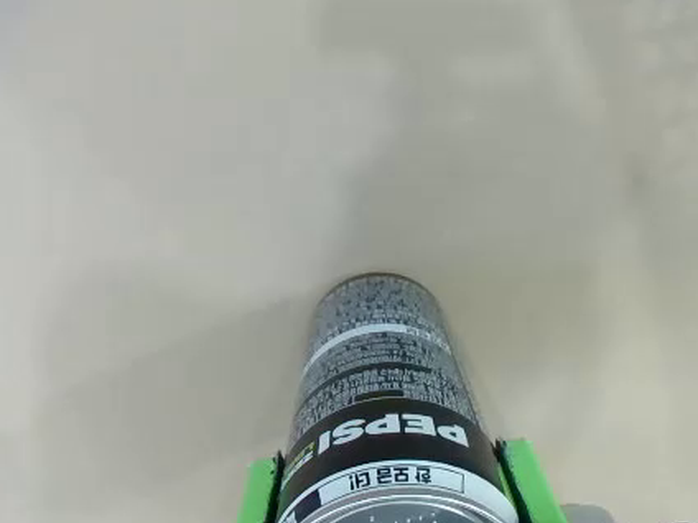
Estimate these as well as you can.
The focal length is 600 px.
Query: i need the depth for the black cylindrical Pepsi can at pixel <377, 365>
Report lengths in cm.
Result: 14.7 centimeters
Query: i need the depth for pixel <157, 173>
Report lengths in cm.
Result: 22.7 centimeters
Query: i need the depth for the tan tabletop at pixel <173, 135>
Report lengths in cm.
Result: 22.4 centimeters
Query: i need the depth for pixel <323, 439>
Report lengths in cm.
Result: 12.2 centimeters
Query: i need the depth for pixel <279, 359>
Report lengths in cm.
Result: 24.6 centimeters
